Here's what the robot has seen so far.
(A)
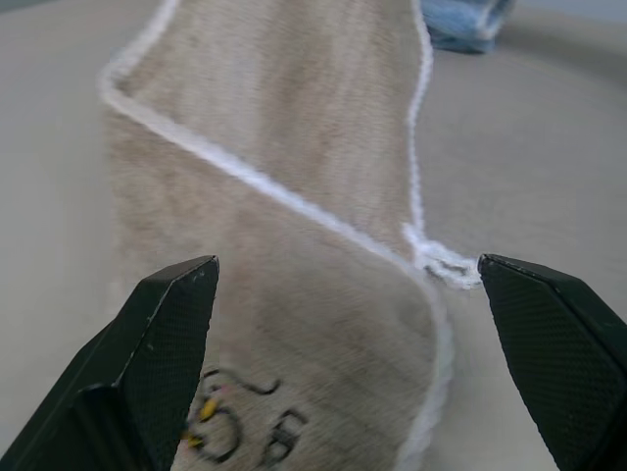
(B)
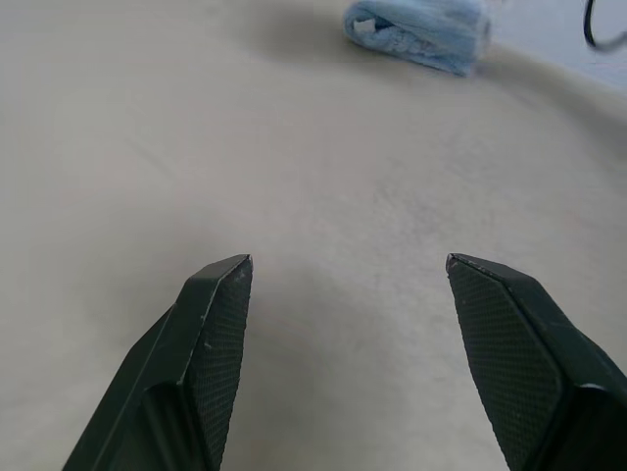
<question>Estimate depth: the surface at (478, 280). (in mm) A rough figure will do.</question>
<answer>Close to 87 millimetres.</answer>
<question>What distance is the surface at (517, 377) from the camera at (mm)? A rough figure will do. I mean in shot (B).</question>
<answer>69 millimetres.</answer>
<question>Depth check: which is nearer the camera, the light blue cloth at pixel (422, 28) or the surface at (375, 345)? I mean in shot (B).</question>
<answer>The surface at (375, 345).</answer>
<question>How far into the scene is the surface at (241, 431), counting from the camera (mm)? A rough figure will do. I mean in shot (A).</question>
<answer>Depth: 122 millimetres.</answer>
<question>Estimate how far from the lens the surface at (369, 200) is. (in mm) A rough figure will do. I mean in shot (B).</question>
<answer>I'd estimate 227 millimetres.</answer>
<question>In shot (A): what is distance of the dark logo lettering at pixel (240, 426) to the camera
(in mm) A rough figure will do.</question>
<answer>Estimated at 122 millimetres.</answer>
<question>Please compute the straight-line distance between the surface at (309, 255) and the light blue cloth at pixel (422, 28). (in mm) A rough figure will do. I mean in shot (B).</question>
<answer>About 294 millimetres, straight-line.</answer>
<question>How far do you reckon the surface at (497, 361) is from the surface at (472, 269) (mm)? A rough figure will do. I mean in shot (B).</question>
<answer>My estimate is 22 millimetres.</answer>
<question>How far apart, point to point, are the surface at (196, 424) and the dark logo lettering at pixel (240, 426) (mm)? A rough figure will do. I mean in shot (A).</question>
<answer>About 14 millimetres apart.</answer>
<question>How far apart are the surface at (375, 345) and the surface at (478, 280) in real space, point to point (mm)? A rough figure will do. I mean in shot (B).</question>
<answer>Close to 81 millimetres.</answer>
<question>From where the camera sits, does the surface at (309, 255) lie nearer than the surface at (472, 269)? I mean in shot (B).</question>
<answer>no</answer>
